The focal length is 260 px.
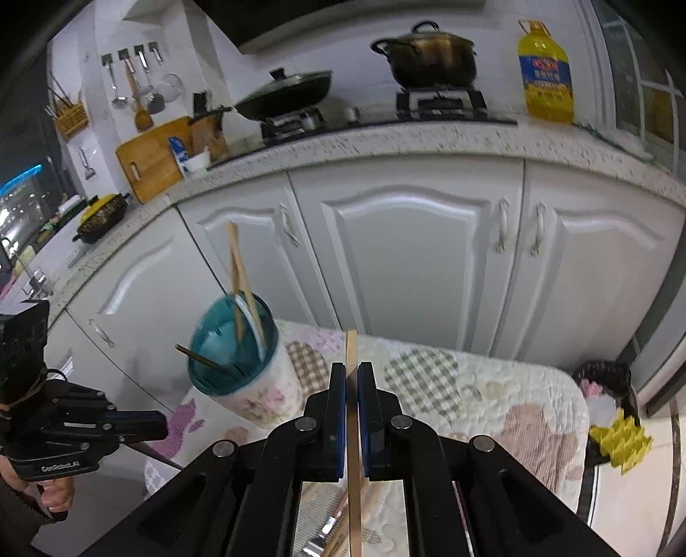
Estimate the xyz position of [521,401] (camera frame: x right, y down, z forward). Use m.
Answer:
(0.218, 0.120, 0.259)

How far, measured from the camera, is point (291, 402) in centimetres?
30.9

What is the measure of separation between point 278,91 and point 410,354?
0.72 metres

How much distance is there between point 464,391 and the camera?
11.53 inches

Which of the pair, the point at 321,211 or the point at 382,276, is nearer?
the point at 321,211

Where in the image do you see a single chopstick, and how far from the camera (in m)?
(352,343), 0.135 m

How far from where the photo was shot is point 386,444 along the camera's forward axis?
7.6cm

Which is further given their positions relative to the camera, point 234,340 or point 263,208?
point 263,208

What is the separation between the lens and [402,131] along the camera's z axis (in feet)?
1.11

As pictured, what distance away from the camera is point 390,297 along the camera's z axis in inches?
25.22

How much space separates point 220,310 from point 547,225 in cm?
54.6

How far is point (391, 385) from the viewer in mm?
328

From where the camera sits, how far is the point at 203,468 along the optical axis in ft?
0.18

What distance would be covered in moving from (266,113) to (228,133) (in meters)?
0.49

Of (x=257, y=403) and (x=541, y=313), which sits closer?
(x=257, y=403)

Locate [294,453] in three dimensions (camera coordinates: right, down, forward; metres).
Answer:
(-0.015, 0.043, 0.067)

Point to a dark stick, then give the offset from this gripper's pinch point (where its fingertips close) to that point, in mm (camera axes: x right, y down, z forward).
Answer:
[202,358], offset (-175, 29, 153)

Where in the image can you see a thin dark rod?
[165, 461]

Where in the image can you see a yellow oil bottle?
(547, 73)

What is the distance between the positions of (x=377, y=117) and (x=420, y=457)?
2.052ft

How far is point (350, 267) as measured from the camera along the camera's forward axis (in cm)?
61.8
